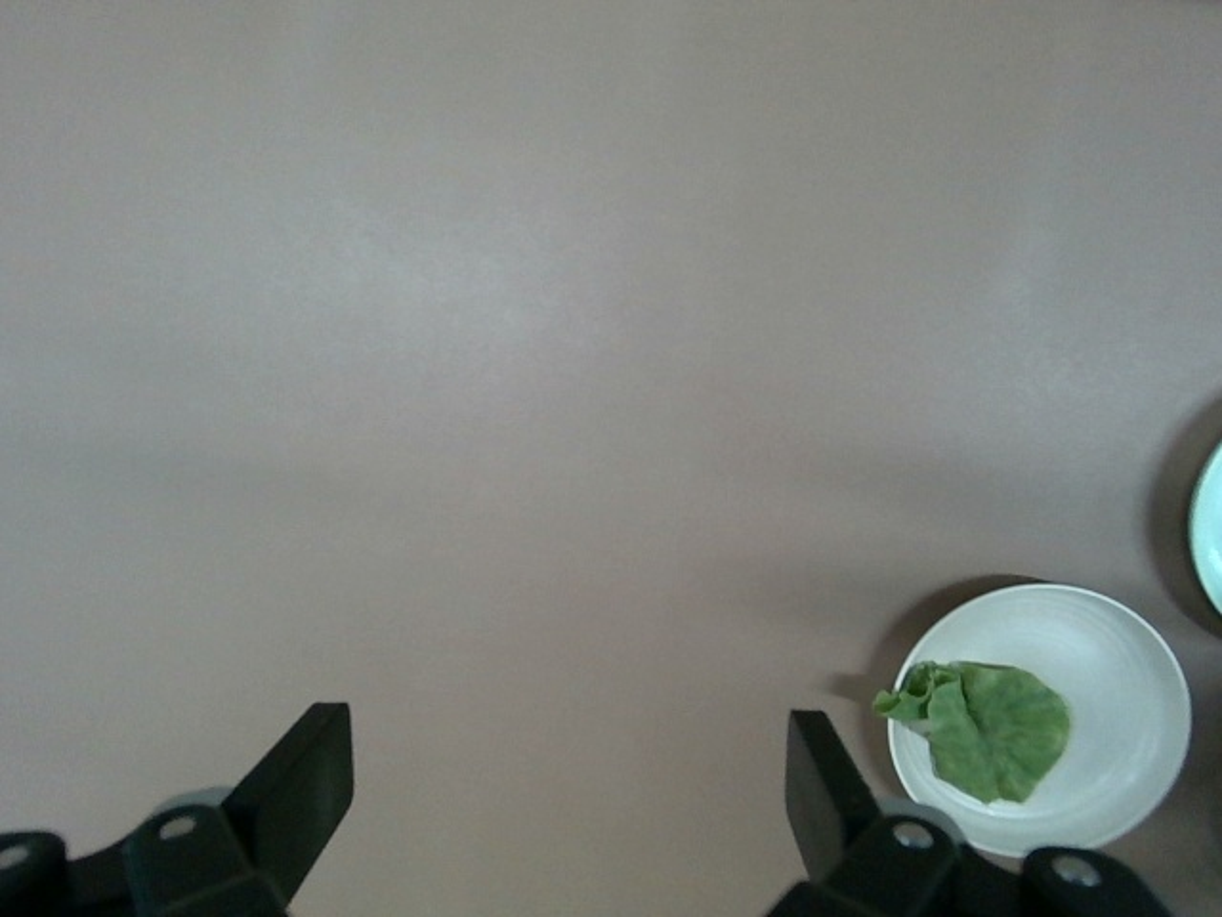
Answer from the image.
### Which side of the image is free of the lettuce at (995, 725), left or right?
(A) right
(B) left
B

### Turning the picture 90 degrees anticlockwise into portrait, which half would hold the lettuce at (995, 725), the top or bottom?
(A) bottom
(B) top
B

### If I flick the plate at (1093, 650) sideways toward whichever left-or-right border of the image is farthest, does it go left or right?
(A) left
(B) right
A

